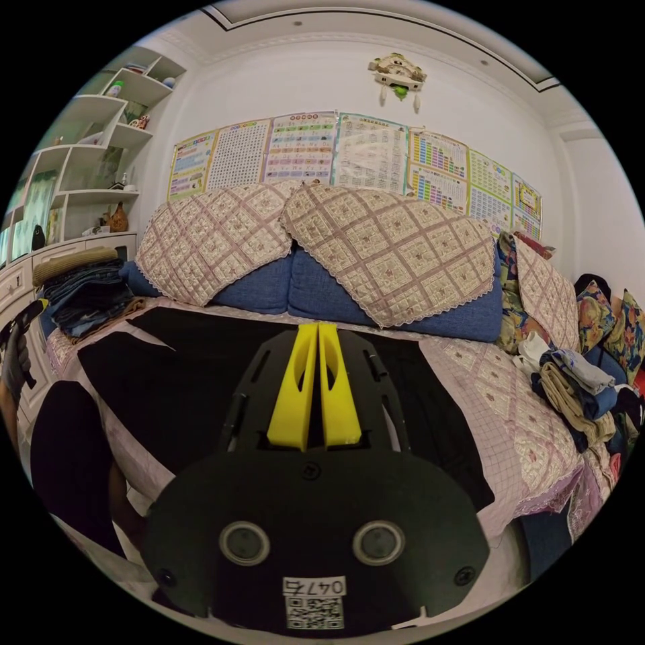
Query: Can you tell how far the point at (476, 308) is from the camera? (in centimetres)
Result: 82.9 centimetres.
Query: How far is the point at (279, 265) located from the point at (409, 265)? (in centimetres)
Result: 65.3 centimetres.
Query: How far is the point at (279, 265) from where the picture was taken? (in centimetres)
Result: 93.7 centimetres.
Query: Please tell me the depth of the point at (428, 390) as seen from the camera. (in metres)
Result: 0.516 metres.
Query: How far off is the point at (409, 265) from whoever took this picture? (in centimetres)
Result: 83.7 centimetres.
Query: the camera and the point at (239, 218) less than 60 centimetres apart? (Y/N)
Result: N.
